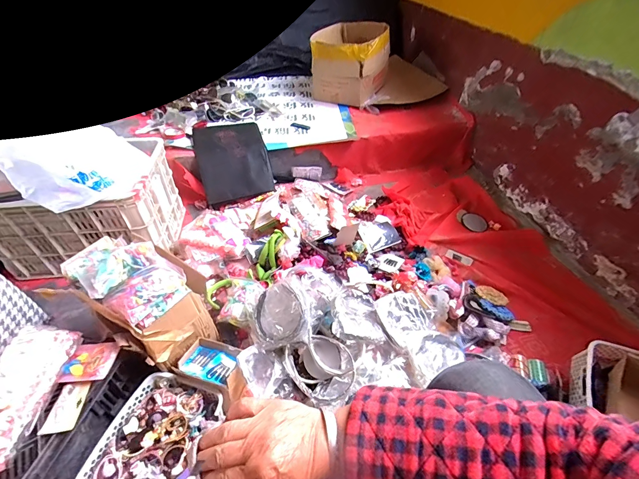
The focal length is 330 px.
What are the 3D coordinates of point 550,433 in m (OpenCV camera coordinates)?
(0.180, 0.151, 0.254)

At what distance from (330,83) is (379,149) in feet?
1.528

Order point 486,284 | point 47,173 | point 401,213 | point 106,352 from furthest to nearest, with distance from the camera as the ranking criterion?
point 401,213, point 486,284, point 47,173, point 106,352

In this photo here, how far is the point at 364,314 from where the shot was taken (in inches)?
33.47

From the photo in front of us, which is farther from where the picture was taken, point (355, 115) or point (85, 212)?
point (355, 115)

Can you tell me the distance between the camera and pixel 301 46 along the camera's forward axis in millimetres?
2028

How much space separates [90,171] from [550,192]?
150.0cm

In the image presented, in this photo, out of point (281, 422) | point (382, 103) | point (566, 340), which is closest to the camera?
point (281, 422)

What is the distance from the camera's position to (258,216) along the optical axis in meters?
1.151

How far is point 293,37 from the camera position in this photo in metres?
1.992

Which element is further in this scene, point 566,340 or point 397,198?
point 397,198

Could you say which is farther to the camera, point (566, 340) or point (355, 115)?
point (355, 115)

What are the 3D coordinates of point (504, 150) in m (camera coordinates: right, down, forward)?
(0.809, -0.389, 1.427)

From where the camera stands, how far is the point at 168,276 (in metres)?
0.694

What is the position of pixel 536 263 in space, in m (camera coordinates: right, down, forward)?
(0.734, 0.080, 1.100)

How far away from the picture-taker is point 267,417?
31.1 cm

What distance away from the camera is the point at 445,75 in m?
1.791

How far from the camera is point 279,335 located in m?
0.799

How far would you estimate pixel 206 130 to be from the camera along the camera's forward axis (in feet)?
4.445

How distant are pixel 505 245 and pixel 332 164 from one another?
0.771 meters

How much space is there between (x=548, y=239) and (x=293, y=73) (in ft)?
5.575

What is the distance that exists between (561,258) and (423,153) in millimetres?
768

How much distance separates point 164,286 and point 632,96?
4.376 feet
